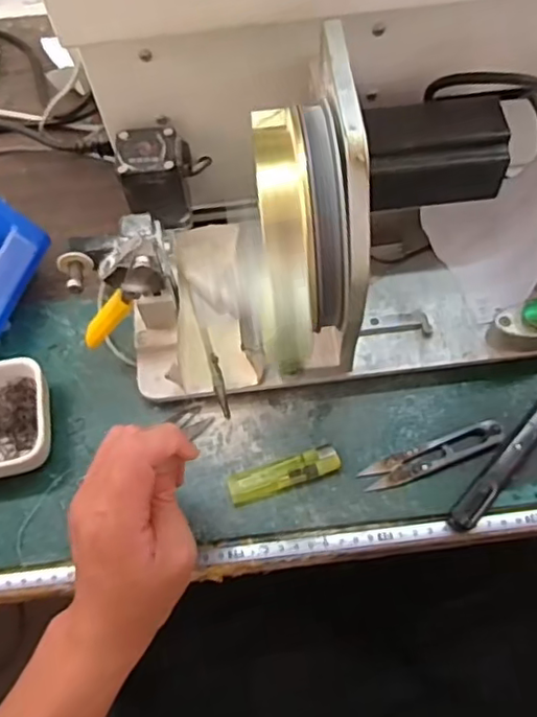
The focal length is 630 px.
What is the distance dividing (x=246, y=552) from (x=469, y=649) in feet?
0.695

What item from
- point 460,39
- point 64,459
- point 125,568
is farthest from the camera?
point 64,459

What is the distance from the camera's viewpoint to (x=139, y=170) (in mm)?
430

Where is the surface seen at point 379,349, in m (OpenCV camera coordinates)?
(0.081, -0.006, 0.457)

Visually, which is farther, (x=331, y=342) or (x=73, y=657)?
(x=331, y=342)

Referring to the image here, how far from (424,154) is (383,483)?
221mm

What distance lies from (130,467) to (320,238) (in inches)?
6.02

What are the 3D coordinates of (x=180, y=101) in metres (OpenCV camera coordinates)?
(-0.063, -0.182, 0.458)

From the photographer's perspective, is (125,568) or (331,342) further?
(331,342)

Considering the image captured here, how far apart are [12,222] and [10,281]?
0.049 m

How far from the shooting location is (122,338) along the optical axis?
0.493 m

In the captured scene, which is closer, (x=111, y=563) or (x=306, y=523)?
(x=111, y=563)

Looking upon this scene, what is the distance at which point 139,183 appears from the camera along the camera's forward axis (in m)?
0.435

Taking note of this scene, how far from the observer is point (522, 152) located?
49.3 centimetres

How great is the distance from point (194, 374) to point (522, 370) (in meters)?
0.239

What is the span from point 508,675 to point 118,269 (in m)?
0.412

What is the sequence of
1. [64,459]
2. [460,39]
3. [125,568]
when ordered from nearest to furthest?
[125,568], [460,39], [64,459]

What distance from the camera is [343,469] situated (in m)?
0.441

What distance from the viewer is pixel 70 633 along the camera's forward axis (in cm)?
36.2

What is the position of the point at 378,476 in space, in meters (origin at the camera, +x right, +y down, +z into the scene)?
(0.076, 0.081, 0.433)

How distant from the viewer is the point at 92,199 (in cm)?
58.1

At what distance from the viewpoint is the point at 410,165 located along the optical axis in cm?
41.9

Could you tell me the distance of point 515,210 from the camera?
1.567ft
